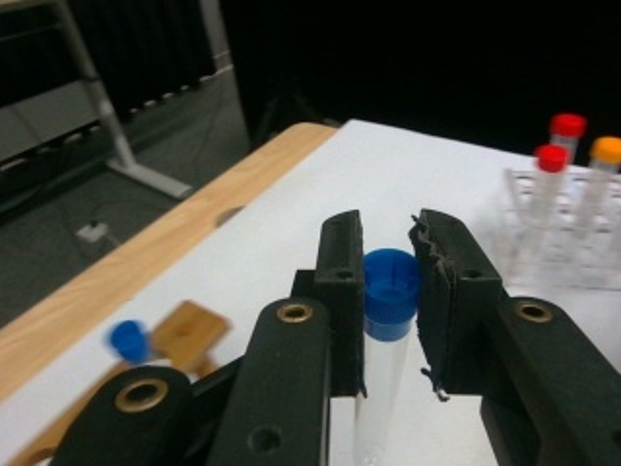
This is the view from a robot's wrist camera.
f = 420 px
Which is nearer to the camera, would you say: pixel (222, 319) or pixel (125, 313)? Closer: pixel (222, 319)
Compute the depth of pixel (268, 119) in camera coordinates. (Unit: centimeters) Depth: 154.9cm.
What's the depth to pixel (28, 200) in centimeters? Roughly 174.1cm.
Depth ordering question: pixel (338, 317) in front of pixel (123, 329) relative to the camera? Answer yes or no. yes
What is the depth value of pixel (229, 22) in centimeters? Around 134.1cm.
